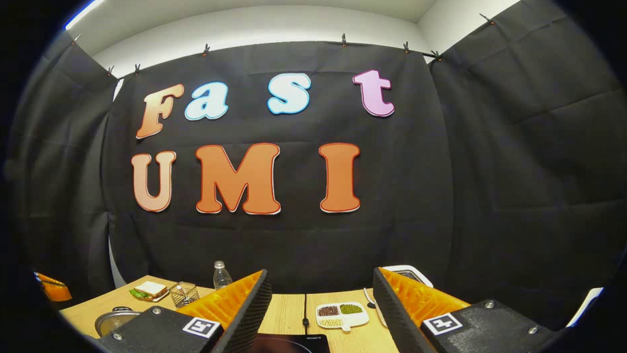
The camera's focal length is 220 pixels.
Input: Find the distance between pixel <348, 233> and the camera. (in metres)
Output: 0.867 metres from the camera.
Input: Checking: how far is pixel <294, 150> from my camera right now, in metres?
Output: 0.897 metres from the camera.
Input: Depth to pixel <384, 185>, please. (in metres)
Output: Approximately 0.897 metres.
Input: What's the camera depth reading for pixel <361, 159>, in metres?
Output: 0.908 metres or so.
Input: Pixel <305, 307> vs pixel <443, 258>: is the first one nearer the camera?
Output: Yes.
